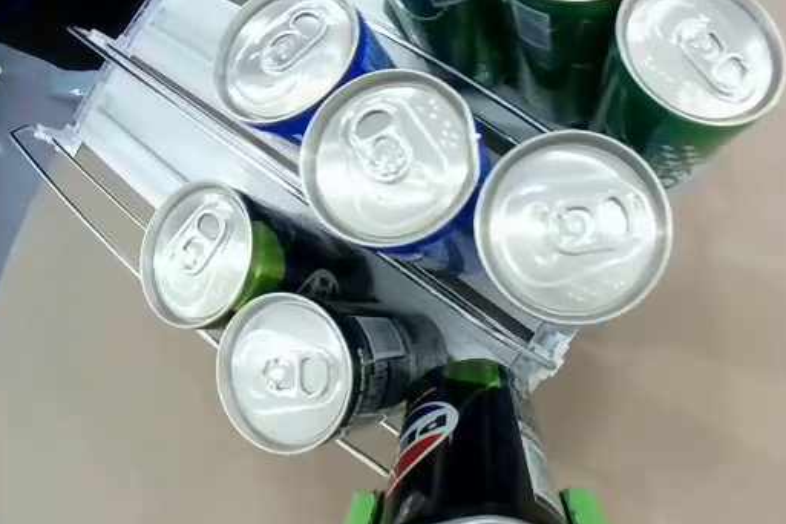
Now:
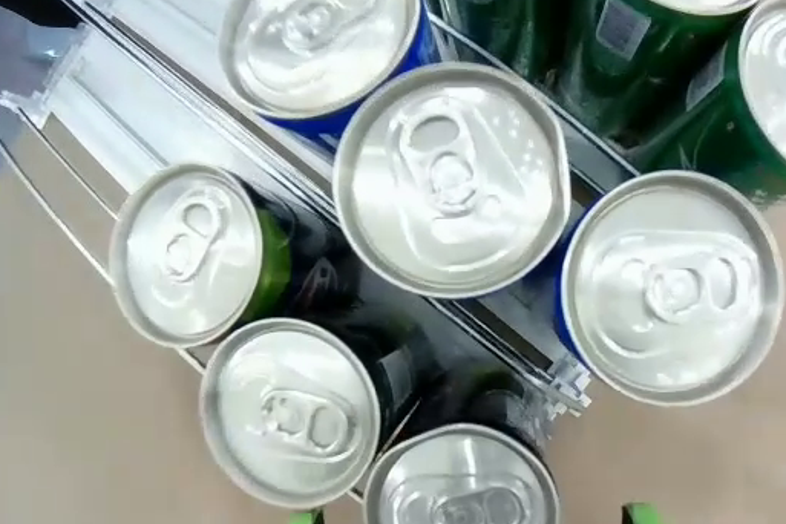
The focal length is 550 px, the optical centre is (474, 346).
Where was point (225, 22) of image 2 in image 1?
[218, 54]
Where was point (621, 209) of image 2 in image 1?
[520, 165]
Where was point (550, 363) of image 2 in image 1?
[531, 334]
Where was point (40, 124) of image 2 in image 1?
[73, 153]
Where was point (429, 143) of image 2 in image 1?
[370, 131]
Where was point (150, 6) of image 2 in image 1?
[165, 45]
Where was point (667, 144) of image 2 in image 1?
[604, 121]
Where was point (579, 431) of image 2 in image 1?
[564, 397]
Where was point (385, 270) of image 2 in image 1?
[341, 231]
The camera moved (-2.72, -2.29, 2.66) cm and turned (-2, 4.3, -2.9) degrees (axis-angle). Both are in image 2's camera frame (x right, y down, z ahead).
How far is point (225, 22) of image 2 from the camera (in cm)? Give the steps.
Same point in image 1: (218, 54)
Lens distortion: too large to triangulate
Depth ≈ 11.5 cm
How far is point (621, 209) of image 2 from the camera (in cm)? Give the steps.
Same point in image 1: (520, 165)
Lens distortion: small
With the camera's turn undone = (520, 165) rotated by (2, -4.3, 2.9) degrees = (489, 146)
Shift in x = 489 - 621 = -132 px
Pixels from centre = 489 - 474 = 15 px
Depth = (focal length · move right - pixels from centre · move ahead) / shift = (550 · (-2.72) - 15 · 2.66) / (-132) = (-1496 - 39.9) / (-132) = -1535.9 / (-132) = 11.6 cm
